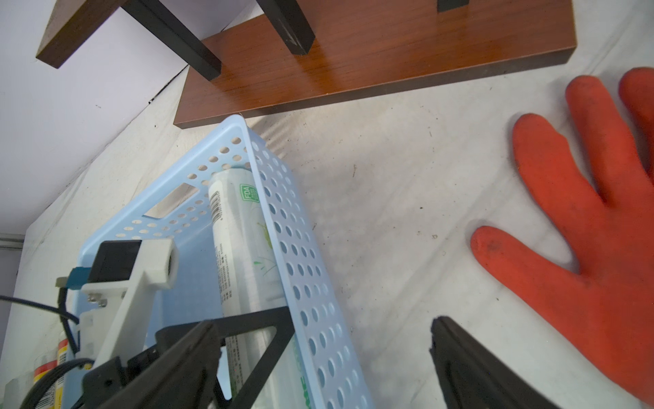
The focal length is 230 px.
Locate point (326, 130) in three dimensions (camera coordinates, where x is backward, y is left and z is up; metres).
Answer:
(-0.255, -0.004, 0.072)

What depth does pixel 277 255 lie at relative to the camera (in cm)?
15.5

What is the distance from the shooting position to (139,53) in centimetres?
39.5

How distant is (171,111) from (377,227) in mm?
428

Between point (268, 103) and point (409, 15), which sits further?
point (268, 103)

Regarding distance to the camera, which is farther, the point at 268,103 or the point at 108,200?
the point at 108,200

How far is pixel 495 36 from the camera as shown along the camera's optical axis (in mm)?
188

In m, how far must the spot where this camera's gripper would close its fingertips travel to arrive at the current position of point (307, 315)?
0.05

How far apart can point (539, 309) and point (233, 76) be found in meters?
0.40

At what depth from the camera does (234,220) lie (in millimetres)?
199

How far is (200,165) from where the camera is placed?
0.22 m

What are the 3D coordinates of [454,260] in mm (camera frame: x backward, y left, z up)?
(-173, -99, -43)

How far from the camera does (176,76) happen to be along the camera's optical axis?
1.449 feet

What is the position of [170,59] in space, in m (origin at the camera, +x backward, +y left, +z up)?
(-0.418, 0.278, 0.239)

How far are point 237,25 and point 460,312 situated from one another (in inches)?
17.82

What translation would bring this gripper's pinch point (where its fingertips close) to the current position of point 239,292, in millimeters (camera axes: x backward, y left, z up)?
(-81, 64, -15)

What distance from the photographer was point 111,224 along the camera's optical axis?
0.24m

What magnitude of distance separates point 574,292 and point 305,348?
158mm

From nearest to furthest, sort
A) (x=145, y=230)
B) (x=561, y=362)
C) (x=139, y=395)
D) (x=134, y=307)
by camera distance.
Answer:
(x=139, y=395)
(x=561, y=362)
(x=134, y=307)
(x=145, y=230)

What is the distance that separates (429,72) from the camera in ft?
0.67

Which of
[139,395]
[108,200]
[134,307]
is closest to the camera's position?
[139,395]

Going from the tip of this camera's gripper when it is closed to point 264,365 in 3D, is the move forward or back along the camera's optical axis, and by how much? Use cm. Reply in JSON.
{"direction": "forward", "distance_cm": 4.7}

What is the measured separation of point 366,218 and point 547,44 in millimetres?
182

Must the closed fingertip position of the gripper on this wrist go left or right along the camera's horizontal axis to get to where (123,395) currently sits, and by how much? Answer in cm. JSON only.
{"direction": "left", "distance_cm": 5.3}

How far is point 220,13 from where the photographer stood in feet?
1.28

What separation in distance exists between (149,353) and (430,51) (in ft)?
0.97
